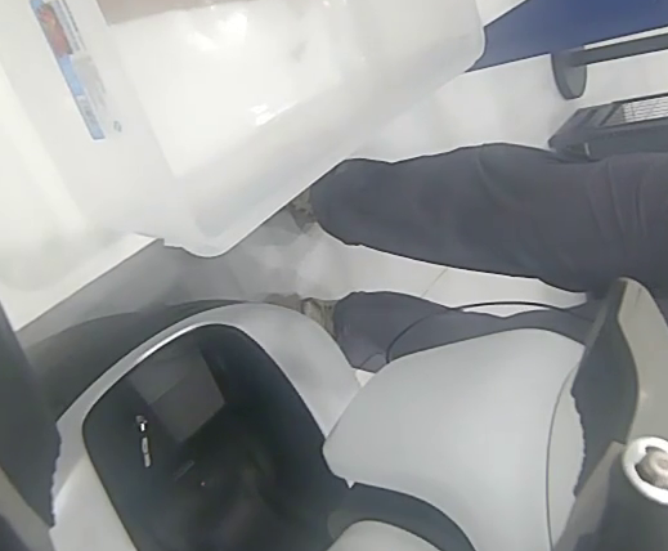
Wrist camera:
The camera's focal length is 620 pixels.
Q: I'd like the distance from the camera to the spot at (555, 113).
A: Its depth is about 222.0 centimetres.
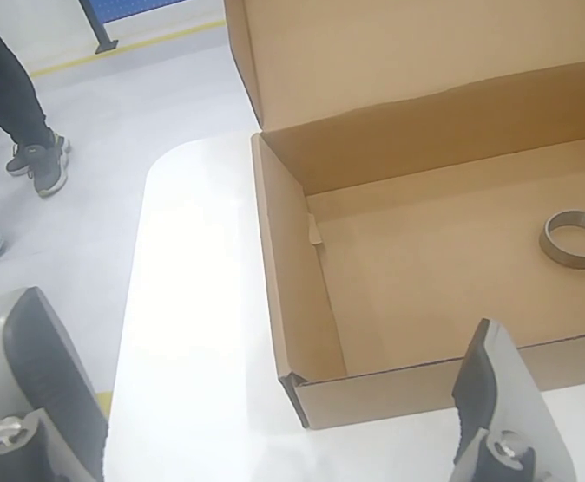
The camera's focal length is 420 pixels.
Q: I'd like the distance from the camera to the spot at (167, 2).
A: Its depth is about 266.3 centimetres.
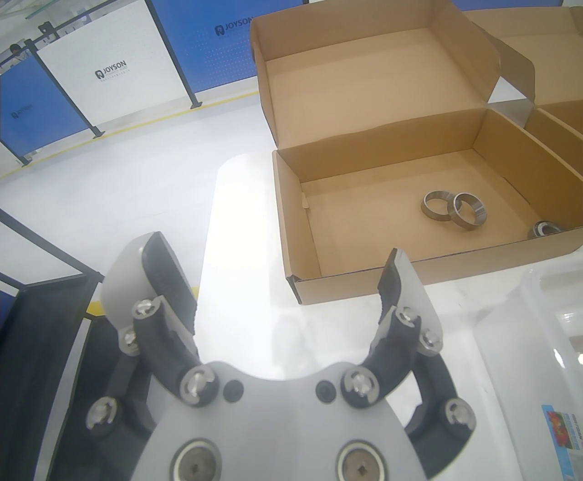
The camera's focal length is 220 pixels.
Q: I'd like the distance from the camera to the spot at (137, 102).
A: Its depth is about 257.3 centimetres.
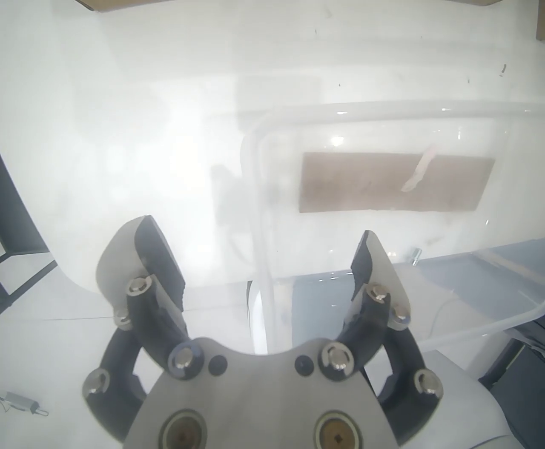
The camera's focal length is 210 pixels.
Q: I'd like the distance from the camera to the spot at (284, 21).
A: Its depth is about 14.6 centimetres.
